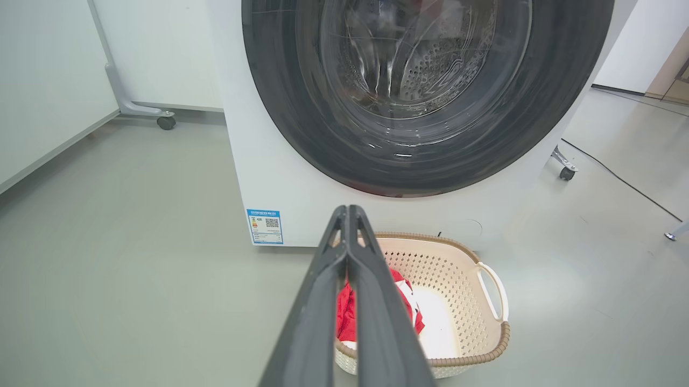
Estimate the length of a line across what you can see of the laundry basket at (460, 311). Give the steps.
Physical size ≈ 23.1 cm
Edge pixels: (428, 235), (481, 362)
Size in pixels = √((481 - 428)² + (362 - 235)²) = 138 px
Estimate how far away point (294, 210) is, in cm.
55.8
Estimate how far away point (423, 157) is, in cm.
46.1
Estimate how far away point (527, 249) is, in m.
0.74
